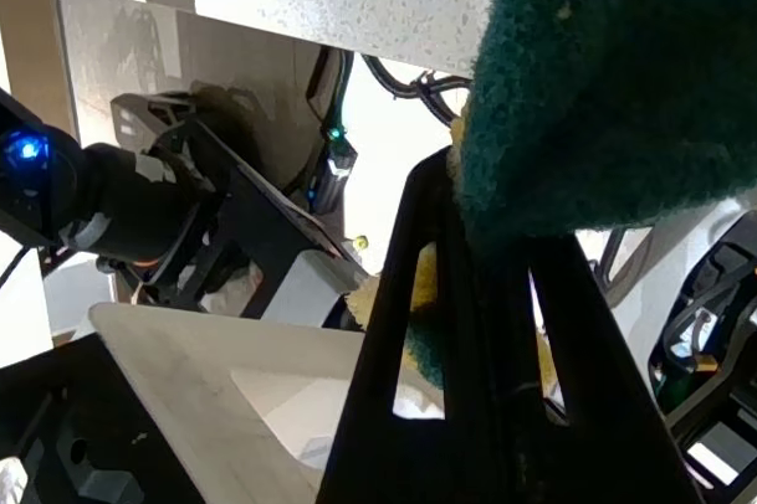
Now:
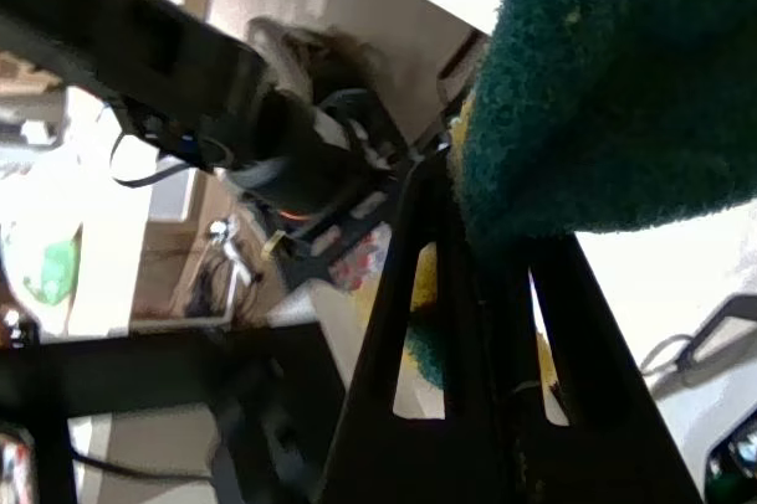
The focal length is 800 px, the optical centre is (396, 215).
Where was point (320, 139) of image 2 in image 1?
[144, 179]
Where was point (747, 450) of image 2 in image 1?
[681, 348]
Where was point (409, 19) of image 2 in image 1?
[260, 52]
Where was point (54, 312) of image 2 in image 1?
out of view
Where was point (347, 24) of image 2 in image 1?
[207, 76]
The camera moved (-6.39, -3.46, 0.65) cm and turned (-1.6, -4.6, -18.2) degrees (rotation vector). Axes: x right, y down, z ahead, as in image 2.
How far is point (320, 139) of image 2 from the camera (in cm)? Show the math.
Match in image 1: (144, 179)
Lens distortion: small
Without the rotation = (144, 179) rotated by (1.6, 4.6, 18.2) degrees = (238, 92)
Parallax in x = 238 - 320 = -82 px
Pixels from centre = 238 - 396 = -158 px
Depth = (focal length × move right - pixels from centre × move ahead) / parallax = (800 × (-6.39) - (-158) × 0.65) / (-82) = (-5112 - (-102.7)) / (-82) = -5009.3 / (-82) = 61.1 cm
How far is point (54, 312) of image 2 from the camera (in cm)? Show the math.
Match in image 1: out of view, so can't triangulate
Estimated depth ≈ 170.1 cm
